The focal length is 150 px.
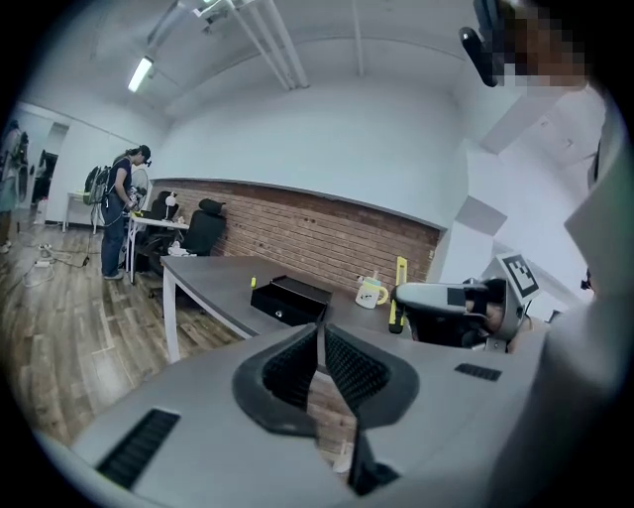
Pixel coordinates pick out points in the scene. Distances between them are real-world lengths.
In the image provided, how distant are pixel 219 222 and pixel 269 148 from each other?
92.9cm

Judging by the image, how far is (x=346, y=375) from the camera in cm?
7.6

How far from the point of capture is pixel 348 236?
122.0 cm

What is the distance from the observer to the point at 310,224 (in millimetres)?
1303

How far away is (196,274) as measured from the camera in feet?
1.773

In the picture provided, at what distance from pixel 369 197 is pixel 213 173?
180.8cm

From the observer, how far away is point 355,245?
1.205 m

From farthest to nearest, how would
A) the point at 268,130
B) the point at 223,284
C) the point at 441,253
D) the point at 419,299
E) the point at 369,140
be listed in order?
the point at 268,130, the point at 369,140, the point at 441,253, the point at 223,284, the point at 419,299

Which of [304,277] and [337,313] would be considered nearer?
[337,313]

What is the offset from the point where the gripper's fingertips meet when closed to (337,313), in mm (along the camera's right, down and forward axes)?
(77, 217, 521)

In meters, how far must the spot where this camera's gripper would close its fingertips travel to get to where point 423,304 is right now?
0.104

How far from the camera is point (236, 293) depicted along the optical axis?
52.6cm

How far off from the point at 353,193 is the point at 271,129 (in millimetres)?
1159

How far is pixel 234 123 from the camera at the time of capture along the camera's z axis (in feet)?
4.745

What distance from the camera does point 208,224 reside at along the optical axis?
140.5 centimetres

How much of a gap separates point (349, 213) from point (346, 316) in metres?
0.861

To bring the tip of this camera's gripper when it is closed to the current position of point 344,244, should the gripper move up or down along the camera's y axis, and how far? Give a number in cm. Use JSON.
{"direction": "up", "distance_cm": 11.5}

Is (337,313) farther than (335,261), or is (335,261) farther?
(335,261)

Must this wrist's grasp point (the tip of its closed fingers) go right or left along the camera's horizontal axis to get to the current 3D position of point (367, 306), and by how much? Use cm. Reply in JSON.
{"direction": "right", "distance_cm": 26.6}

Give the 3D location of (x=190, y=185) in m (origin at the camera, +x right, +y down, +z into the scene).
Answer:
(-1.988, -1.046, 1.805)

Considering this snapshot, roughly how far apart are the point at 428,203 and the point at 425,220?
0.134 metres

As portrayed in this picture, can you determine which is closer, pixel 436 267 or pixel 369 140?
pixel 436 267

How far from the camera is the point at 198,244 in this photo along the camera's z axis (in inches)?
53.28

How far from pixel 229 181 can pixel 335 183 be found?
1212mm

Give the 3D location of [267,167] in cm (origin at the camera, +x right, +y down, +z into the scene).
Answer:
(-47.9, -81.2, 128.3)

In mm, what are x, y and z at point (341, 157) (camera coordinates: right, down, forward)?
(193, -785, 1113)

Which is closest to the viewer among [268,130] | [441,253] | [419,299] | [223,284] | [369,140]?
[419,299]
